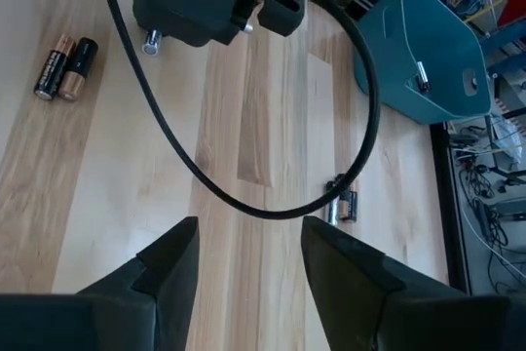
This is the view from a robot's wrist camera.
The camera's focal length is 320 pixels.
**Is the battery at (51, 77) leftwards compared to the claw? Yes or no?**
Yes.

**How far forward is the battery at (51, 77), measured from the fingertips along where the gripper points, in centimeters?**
12.8 cm.

